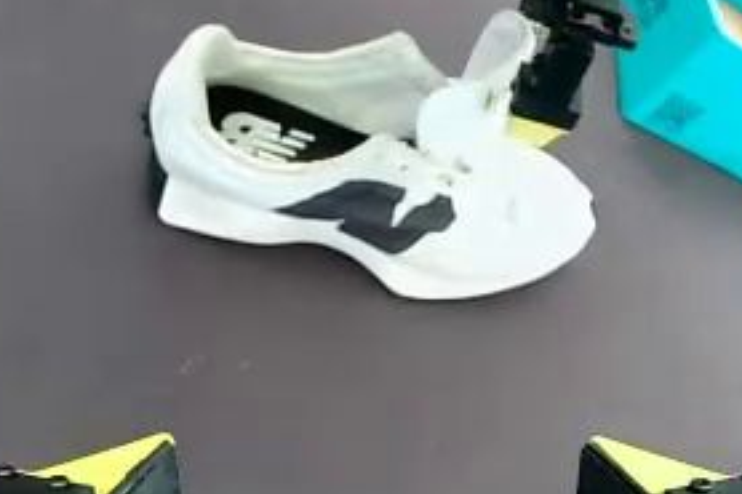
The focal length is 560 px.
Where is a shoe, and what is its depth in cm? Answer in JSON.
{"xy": [358, 153], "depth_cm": 27.1}
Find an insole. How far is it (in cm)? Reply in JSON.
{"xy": [265, 126], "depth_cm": 32.8}
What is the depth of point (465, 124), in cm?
27.0
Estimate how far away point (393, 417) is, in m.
0.327
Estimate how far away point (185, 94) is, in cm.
26.0
